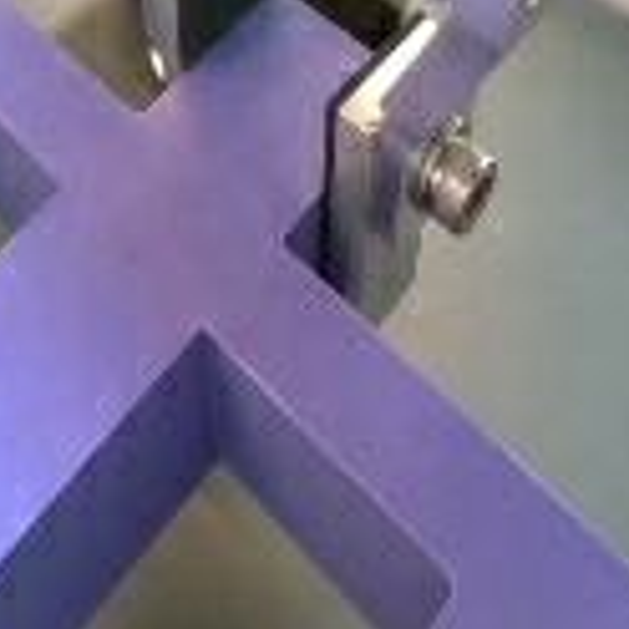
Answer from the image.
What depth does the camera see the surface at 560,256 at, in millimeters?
257 mm
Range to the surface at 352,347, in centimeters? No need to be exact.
12 cm
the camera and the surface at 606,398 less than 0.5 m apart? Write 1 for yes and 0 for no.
1
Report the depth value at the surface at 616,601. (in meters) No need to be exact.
0.10 m
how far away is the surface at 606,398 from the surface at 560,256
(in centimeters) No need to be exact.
4 cm
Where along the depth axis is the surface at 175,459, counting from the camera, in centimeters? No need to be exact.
13 cm
